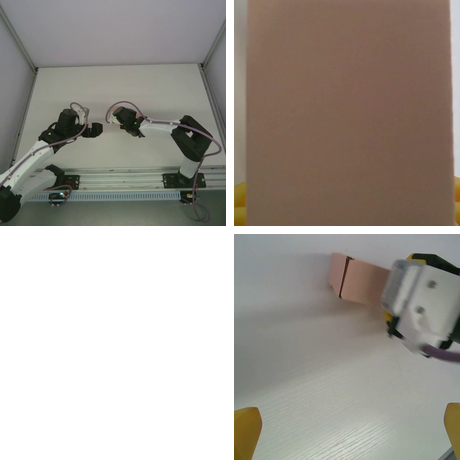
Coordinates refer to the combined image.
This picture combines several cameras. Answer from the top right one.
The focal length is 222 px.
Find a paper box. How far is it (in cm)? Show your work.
Pixel: (349, 85)
Edges: (247, 90), (451, 90)
Apparent span = 451 - 247 = 204 px
Real span ≈ 4.8 cm
Depth = focal length · real span / apparent span = 222 · 4.8 / 204 = 5.2 cm
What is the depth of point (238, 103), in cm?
11.0
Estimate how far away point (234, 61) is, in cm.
10.6
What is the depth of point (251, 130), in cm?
5.0
